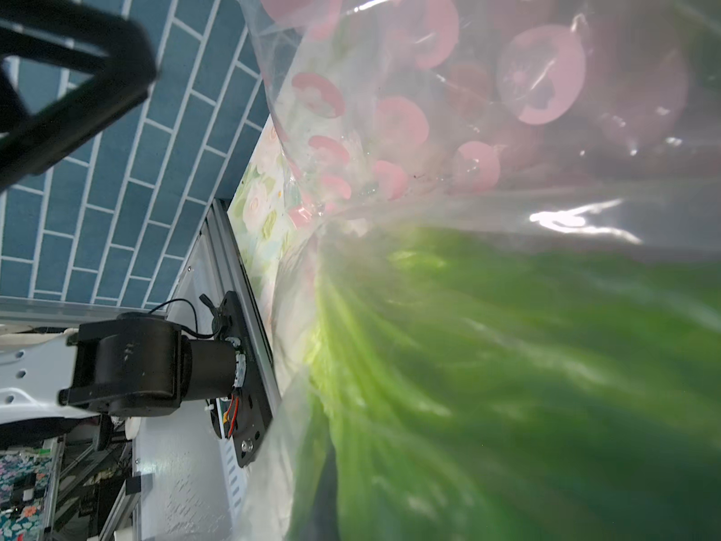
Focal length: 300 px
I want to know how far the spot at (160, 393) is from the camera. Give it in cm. It's roughly 26.4 centimeters from the lens.
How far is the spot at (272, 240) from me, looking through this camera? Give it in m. It's 0.372 meters away.
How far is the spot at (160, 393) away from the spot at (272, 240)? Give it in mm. 190 millimeters or so.
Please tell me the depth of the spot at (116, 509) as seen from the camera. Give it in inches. Close to 23.4 inches.
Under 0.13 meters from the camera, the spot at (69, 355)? No.
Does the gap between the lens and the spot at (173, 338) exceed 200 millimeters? Yes.
